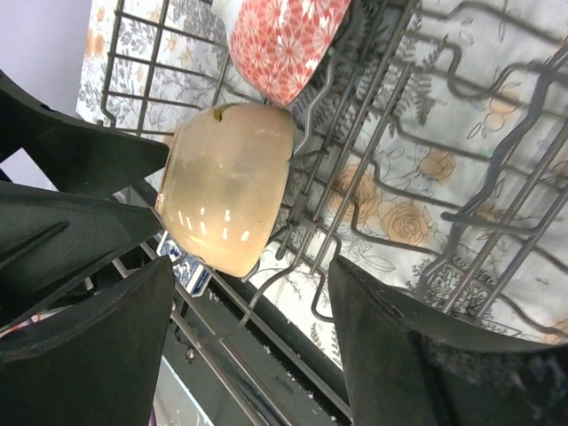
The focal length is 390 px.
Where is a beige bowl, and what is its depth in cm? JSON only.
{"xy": [225, 168], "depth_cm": 21.1}
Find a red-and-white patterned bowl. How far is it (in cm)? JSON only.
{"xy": [280, 30], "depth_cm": 17.9}
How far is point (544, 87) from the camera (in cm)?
18.1
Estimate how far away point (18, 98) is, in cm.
21.5
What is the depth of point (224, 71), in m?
0.336
